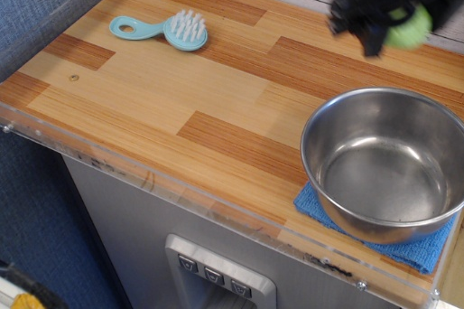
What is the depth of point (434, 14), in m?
0.343
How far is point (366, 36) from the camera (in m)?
0.307
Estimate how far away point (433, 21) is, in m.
0.348
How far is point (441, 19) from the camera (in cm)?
33.7
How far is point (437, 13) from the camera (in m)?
0.339
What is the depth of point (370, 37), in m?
0.305
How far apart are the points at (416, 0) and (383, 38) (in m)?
0.028
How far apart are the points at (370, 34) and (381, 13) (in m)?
0.013
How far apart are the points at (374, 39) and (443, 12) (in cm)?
5.4
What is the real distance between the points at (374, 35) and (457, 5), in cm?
5.8
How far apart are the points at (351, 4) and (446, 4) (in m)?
0.073
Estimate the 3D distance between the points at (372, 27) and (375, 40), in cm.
1.7
